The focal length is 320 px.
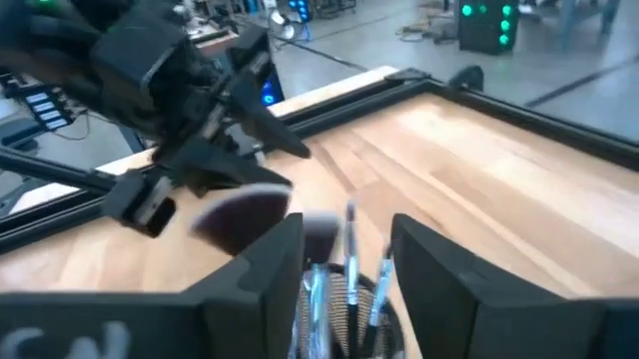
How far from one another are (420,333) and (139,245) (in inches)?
15.44

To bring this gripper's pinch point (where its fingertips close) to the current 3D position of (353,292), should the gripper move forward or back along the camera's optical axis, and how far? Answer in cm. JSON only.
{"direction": "forward", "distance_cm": 4.6}

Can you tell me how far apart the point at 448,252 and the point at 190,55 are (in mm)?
215

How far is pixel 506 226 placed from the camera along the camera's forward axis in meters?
0.296

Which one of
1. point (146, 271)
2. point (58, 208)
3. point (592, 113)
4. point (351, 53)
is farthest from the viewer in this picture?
point (351, 53)

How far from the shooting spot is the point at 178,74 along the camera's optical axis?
0.223m

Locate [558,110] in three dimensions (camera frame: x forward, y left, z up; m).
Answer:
(2.069, -1.533, 0.460)

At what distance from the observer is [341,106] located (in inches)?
23.91

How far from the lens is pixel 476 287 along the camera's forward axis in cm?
6.3

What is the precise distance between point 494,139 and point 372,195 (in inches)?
7.48

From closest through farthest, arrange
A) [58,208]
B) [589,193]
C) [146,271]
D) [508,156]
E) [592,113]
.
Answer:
[589,193] < [146,271] < [508,156] < [58,208] < [592,113]

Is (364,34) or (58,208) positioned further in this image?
(364,34)

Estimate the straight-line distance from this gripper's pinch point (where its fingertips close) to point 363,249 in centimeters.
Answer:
20.9

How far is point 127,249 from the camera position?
38.7 centimetres

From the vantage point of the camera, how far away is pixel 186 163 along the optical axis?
21.6 centimetres

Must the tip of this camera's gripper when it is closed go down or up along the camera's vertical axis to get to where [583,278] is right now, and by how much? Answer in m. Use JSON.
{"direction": "down", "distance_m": 0.054}

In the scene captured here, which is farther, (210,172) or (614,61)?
(614,61)

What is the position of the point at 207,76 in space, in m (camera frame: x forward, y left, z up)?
(0.240, 0.083, 0.078)

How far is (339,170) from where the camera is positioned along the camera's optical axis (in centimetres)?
44.0

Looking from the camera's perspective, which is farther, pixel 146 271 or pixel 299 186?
pixel 299 186

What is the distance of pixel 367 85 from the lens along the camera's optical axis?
63.2 centimetres

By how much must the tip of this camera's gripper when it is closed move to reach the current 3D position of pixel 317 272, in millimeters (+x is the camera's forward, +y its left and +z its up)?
(37, 12, -22)

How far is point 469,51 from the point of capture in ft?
10.448

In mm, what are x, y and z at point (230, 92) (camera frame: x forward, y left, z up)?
(241, 66, 67)

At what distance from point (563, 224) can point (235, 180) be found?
0.932 ft

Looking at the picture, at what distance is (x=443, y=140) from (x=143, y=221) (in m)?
0.382

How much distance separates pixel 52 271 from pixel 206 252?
0.198m
